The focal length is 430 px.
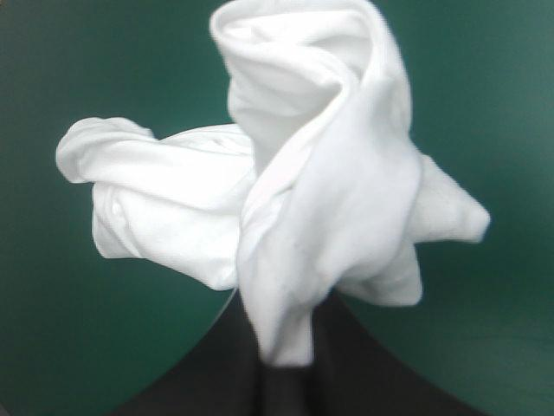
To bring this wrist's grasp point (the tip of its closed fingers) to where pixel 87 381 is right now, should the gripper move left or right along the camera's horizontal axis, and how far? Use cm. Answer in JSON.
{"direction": "left", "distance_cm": 18.9}

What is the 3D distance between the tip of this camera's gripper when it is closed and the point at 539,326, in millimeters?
160

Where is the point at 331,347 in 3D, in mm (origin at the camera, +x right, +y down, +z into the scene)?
(10, 30, 80)

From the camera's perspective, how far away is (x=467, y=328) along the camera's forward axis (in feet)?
0.750

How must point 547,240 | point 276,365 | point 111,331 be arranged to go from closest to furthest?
1. point 276,365
2. point 547,240
3. point 111,331

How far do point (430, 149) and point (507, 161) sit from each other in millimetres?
41

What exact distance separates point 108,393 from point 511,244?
371 millimetres

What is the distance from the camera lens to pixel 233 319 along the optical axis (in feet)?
0.298

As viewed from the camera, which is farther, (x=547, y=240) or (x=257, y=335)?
(x=547, y=240)

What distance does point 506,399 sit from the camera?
0.217 metres

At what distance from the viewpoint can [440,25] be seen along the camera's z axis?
260mm

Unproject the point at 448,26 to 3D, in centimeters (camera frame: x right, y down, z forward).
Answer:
(10.3, -9.6, 25.7)

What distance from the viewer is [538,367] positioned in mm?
211

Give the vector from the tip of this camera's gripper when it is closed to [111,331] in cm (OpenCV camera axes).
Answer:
(-15.9, 10.5, 29.1)

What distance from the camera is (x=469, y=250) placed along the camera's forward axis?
0.232 meters

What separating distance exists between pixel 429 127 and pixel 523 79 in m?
0.053

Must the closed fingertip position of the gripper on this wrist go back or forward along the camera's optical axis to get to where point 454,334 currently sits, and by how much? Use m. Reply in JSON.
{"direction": "forward", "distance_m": 0.109}

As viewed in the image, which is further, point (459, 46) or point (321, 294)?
point (459, 46)

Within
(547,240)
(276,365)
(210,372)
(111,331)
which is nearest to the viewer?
(210,372)

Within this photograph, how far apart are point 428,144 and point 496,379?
130 millimetres

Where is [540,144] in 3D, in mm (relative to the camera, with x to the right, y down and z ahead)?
(135, -22, 221)

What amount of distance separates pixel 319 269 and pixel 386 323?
17.6cm

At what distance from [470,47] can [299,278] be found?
0.697 ft

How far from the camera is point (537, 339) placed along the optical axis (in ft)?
0.695

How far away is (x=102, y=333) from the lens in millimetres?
421

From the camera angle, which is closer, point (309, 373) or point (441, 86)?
point (309, 373)

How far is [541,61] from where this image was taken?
0.744 feet
